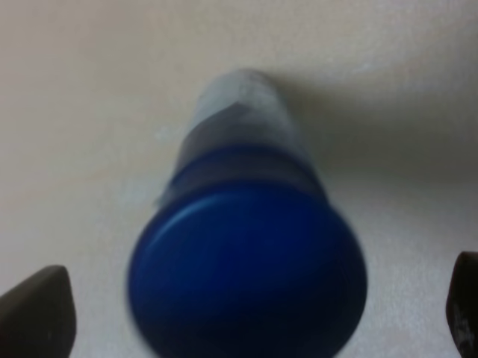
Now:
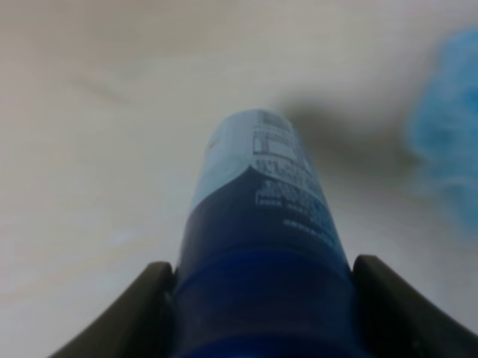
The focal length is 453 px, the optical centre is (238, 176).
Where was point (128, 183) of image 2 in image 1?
[160, 71]
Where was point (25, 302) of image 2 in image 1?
[26, 213]
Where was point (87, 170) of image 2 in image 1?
[109, 47]
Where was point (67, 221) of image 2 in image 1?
[81, 114]
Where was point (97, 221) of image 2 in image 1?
[118, 118]
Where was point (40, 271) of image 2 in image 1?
[45, 176]
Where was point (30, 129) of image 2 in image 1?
out of view
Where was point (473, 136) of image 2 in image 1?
out of view
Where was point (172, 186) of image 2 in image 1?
[218, 80]
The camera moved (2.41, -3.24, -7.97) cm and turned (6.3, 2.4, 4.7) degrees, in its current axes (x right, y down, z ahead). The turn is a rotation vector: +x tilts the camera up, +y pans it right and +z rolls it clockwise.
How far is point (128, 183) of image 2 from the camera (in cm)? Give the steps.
In image 1: (160, 71)
Lens distortion: small
With the camera's turn undone = (160, 71) rotated by (-6.3, -2.4, -4.7) degrees = (136, 129)
Shift in y = 129 - 183 = -54 px
Pixels from centre = 129 - 176 = -47 px
Depth = (focal length * move down - pixels from centre * move ahead) / shift = (453 * (-3.24) - (-47) * (-7.97)) / (-54) = (-1467.72 - 374.59) / (-54) = -1842.31 / (-54) = 34.1 cm
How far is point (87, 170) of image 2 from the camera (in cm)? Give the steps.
In image 1: (109, 47)
Lens distortion: small
With the camera's turn undone = (109, 47) rotated by (-6.3, -2.4, -4.7) degrees = (83, 110)
Shift in y = 110 - 170 = -60 px
Pixels from centre = 110 - 176 = -66 px
Depth = (focal length * move down - pixels from centre * move ahead) / shift = (453 * (-3.24) - (-66) * (-7.97)) / (-60) = (-1467.72 - 526.02) / (-60) = -1993.74 / (-60) = 33.2 cm
